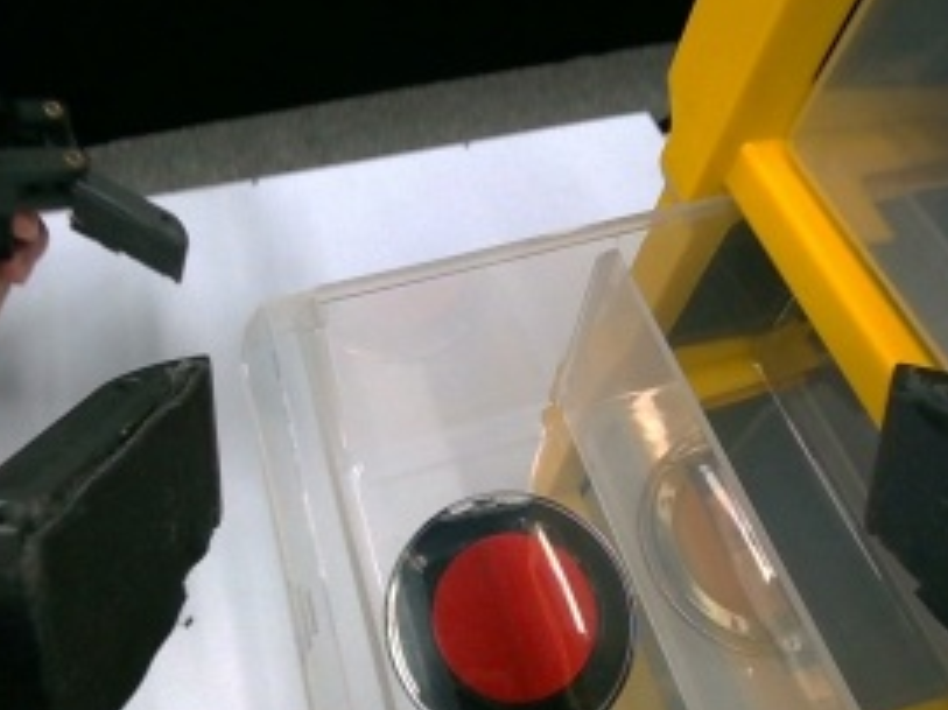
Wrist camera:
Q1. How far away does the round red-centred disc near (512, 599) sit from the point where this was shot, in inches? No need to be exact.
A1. 7 inches

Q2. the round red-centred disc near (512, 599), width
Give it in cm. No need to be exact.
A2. 4 centimetres

